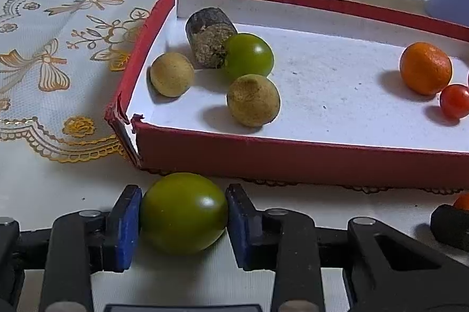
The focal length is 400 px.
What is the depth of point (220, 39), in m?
0.263
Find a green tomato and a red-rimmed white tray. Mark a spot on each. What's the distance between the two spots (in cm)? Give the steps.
Green tomato: at (185, 210), depth ≈ 13.4 cm
Red-rimmed white tray: at (350, 123), depth ≈ 23.6 cm
Gap in the image plane ≈ 10.8 cm
Depth gap = 23.6 − 13.4 = 10.2 cm
Distance = √(gap in the image plane² + depth gap²) = √(10.8² + 10.2²) = 14.9 cm
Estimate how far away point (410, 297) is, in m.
0.057
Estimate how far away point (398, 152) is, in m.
0.167
